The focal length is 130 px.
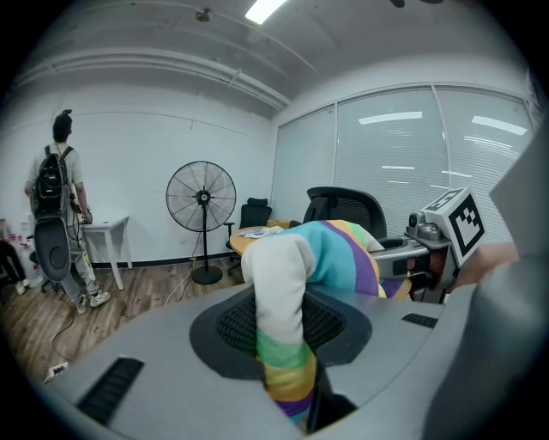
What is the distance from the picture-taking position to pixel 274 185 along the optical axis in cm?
208.2

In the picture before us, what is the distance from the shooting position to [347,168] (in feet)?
3.826

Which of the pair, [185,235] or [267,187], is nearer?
[185,235]

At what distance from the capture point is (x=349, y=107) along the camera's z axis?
3.458 ft

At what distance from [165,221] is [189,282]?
88.7 cm

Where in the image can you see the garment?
[287, 362]

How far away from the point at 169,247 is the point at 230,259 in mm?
968

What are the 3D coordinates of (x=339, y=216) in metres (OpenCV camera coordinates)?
(0.188, -0.008, 0.358)

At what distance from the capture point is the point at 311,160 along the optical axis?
1509 mm

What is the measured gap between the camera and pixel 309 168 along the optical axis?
154.6 cm

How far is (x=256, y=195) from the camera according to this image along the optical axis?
2256mm

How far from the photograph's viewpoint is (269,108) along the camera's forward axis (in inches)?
81.91

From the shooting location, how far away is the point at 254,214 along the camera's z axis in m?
2.083

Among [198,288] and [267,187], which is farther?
[267,187]

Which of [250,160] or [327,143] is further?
[250,160]

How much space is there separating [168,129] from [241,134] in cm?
110.9

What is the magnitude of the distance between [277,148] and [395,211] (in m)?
1.888

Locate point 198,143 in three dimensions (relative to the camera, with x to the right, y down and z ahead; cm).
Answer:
(-109.7, -108.2, 153.7)
